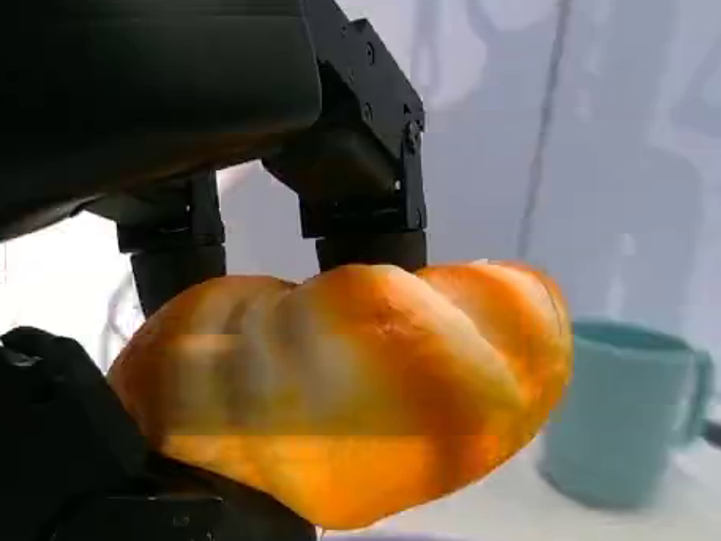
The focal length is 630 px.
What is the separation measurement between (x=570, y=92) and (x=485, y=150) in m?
0.071

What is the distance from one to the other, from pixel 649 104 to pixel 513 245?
5.38 inches

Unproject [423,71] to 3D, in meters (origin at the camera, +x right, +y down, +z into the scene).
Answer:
(0.043, -0.137, 0.433)

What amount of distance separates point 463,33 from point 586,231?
174 millimetres

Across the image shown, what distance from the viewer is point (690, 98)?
1.495ft

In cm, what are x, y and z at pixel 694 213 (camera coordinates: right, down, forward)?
(25.5, -4.3, 48.5)

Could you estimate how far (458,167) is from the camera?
1.496 ft

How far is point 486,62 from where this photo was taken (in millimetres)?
436

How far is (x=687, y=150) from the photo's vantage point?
46.8 cm

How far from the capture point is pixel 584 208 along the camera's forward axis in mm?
476

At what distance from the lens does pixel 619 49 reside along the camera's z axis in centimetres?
44.1

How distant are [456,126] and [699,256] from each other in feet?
0.732

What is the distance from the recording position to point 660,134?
18.20 inches

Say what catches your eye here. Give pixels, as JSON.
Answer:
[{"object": "mug", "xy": [620, 409]}, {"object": "roll", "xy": [347, 377]}]

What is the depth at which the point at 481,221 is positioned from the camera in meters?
0.471
